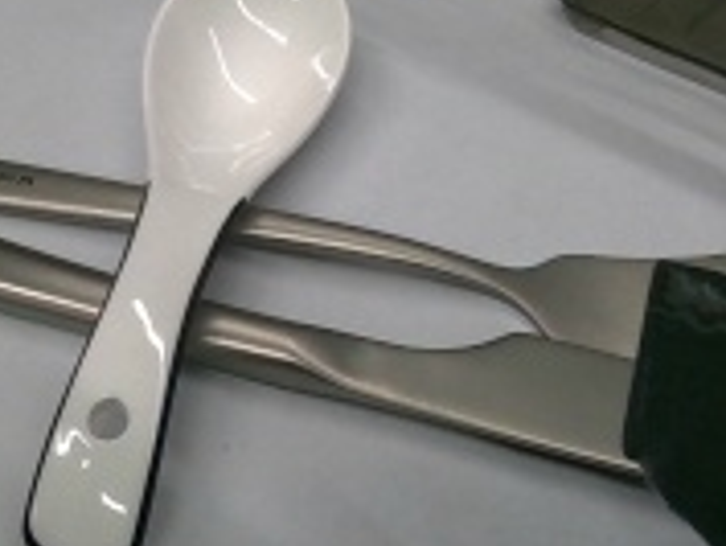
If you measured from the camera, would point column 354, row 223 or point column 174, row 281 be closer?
Point column 174, row 281.

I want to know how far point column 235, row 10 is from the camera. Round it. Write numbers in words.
Eighteen centimetres.

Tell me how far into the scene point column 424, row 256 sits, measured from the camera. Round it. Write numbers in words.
Sixteen centimetres.

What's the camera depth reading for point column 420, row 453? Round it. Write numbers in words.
Fourteen centimetres.

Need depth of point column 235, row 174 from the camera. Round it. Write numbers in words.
Sixteen centimetres.

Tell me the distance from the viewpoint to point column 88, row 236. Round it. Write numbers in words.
Sixteen centimetres.

